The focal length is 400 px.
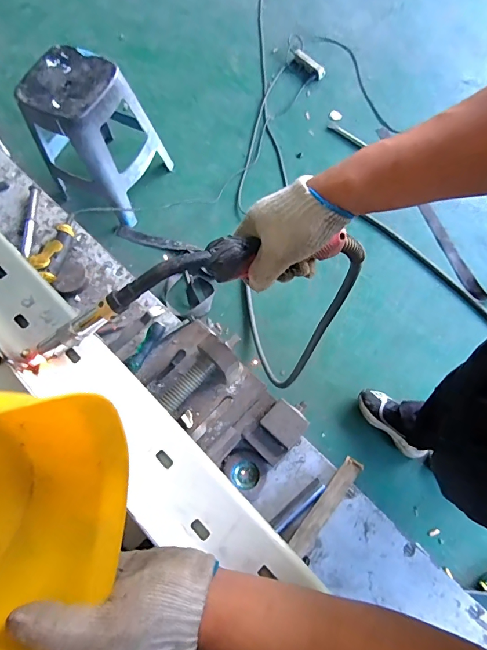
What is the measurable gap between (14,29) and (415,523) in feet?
9.187

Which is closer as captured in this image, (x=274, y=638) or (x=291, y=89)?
(x=274, y=638)

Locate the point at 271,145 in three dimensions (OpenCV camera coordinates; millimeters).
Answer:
(123, -775, 1767)

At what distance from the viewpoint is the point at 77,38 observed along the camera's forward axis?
220.4 cm

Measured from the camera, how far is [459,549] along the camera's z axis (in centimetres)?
119.3

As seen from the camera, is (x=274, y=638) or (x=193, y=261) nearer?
(x=274, y=638)

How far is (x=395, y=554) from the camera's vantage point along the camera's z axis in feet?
2.465

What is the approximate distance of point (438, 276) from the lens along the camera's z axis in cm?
150.7

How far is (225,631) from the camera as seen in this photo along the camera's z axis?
0.272m

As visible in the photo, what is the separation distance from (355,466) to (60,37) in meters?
2.507

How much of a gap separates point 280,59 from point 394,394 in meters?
1.624

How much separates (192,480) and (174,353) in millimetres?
299

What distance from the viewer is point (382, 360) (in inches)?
56.36

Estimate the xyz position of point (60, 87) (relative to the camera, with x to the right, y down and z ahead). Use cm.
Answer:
(-58.9, -76.3, 135.2)

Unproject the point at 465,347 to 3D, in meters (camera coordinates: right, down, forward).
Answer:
(0.779, 0.083, 1.374)

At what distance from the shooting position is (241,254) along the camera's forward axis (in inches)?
16.59

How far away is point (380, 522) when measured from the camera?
0.773 metres

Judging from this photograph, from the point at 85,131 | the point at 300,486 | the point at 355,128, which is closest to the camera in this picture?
the point at 300,486

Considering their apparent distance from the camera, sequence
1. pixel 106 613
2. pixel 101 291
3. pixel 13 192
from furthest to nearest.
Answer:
1. pixel 13 192
2. pixel 101 291
3. pixel 106 613

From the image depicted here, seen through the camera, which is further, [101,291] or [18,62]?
[18,62]

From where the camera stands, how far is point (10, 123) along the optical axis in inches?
75.88

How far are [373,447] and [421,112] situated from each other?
1.485 m

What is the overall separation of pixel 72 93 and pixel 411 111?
1403mm
